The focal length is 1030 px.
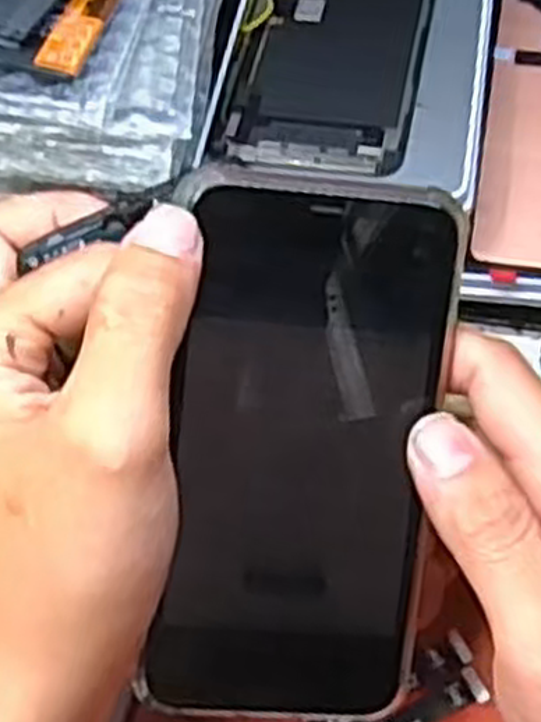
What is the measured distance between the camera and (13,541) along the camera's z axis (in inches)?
9.36

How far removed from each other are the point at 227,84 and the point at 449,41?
0.294 feet

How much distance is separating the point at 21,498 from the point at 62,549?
1.5cm

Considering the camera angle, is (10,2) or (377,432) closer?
(377,432)

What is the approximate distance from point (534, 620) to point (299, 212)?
0.115 metres

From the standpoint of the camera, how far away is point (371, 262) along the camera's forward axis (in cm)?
27.1

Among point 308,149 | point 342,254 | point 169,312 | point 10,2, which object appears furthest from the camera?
point 308,149

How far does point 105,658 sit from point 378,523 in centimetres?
8.2

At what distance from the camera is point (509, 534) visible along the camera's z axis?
251 mm

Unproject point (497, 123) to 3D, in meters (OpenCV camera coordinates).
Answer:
(0.092, -0.096, 0.407)

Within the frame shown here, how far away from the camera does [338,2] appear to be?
40.8 centimetres

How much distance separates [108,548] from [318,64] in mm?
232

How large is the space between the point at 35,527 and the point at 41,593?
0.049 ft

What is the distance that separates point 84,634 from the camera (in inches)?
9.50

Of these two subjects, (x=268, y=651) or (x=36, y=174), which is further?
(x=36, y=174)

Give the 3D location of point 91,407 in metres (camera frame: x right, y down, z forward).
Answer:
(-0.040, 0.010, 0.231)

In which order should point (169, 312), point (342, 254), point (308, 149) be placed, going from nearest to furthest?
1. point (169, 312)
2. point (342, 254)
3. point (308, 149)

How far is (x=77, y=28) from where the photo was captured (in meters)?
0.332

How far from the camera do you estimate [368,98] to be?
0.385 meters

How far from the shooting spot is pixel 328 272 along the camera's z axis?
0.893 ft

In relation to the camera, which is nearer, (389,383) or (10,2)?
(389,383)

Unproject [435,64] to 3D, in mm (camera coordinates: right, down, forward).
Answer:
(64, -115, 389)

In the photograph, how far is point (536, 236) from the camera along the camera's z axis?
38.3 centimetres
